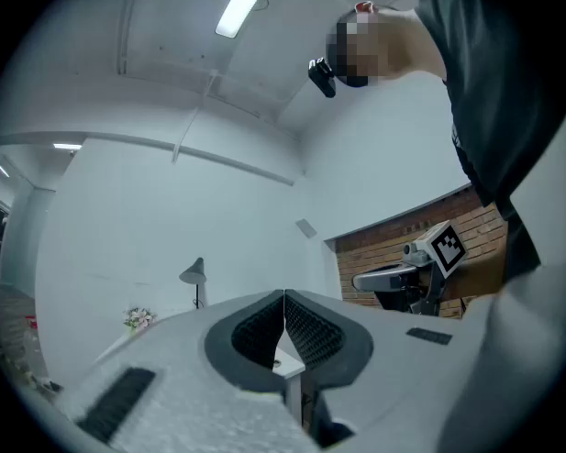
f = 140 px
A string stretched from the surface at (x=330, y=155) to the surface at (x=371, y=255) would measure 105.1 centimetres.
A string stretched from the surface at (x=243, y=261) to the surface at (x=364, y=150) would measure 135.4 centimetres.
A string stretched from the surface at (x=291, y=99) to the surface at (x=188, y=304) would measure 245.3 centimetres.
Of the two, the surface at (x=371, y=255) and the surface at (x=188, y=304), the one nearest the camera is the surface at (x=188, y=304).
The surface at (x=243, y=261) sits 99.8 centimetres from the camera.
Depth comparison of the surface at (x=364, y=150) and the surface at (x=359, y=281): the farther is the surface at (x=364, y=150).
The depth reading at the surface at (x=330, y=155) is 130.5 centimetres.
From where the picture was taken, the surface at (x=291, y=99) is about 147.0 centimetres away.
